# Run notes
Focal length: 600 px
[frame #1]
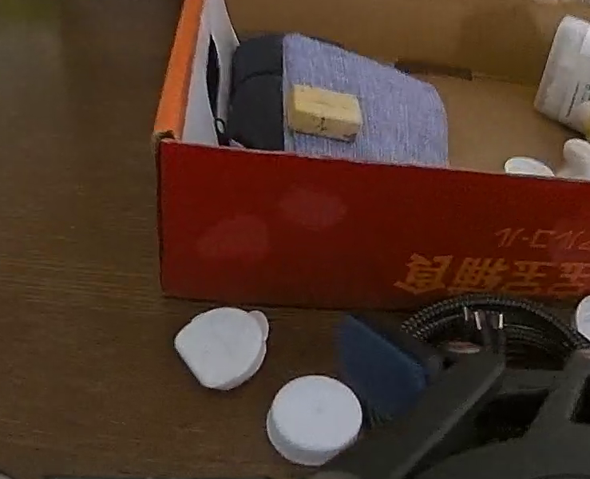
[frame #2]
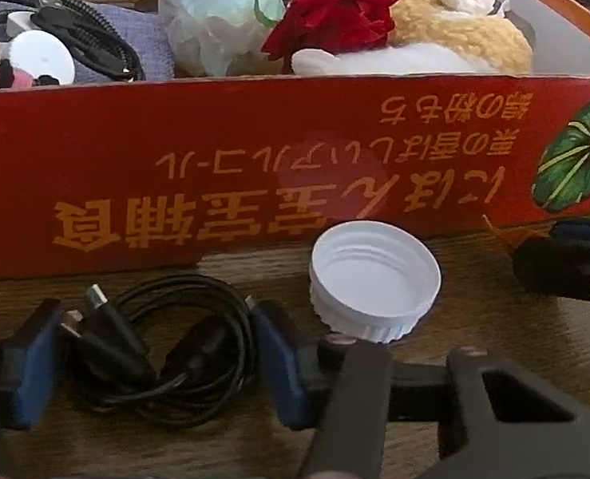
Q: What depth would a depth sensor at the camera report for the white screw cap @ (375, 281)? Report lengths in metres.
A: Approximately 0.184 m
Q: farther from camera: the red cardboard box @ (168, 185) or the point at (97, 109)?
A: The red cardboard box @ (168, 185)
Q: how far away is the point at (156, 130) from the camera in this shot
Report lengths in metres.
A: Approximately 0.148 m
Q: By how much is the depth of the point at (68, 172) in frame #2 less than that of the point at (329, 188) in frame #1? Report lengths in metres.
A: 0.037 m
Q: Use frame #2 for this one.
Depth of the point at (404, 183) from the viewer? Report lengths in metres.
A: Approximately 0.193 m
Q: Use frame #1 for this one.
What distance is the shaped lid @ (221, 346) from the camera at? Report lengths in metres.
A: Approximately 0.197 m
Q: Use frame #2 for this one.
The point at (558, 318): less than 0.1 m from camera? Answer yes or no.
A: No
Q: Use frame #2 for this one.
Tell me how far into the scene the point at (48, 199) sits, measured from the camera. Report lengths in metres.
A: Approximately 0.153 m
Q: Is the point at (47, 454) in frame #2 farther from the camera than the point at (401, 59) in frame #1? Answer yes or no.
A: No
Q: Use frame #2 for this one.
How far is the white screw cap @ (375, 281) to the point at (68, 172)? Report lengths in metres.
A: Approximately 0.097 m
